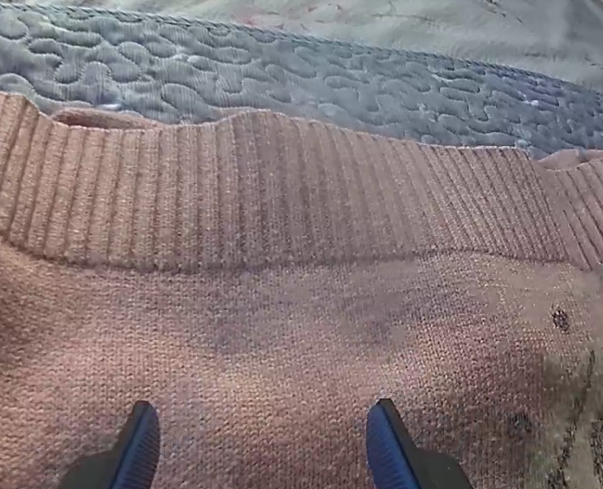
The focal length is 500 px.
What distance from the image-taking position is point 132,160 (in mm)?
203

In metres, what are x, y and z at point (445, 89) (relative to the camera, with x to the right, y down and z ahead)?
(0.120, -0.129, 0.389)

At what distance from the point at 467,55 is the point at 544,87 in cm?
8.7

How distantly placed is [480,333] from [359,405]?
2.48 inches

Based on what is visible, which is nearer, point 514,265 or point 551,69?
point 514,265

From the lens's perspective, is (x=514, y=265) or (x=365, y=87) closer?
(x=514, y=265)

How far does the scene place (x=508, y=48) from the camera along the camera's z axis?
48.0 centimetres

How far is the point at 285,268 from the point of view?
19.6 cm

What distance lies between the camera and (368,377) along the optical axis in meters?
0.174

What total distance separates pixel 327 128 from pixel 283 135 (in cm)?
2.7

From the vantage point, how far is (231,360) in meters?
0.174

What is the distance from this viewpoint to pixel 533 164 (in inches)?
11.08

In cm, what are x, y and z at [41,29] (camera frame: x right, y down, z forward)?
(-16.2, -14.2, 26.8)

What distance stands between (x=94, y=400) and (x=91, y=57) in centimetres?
22.5

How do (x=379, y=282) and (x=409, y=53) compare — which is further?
(x=409, y=53)

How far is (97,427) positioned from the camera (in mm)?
135

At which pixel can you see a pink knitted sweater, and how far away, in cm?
(263, 315), 18.6 cm

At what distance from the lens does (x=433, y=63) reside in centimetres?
40.9
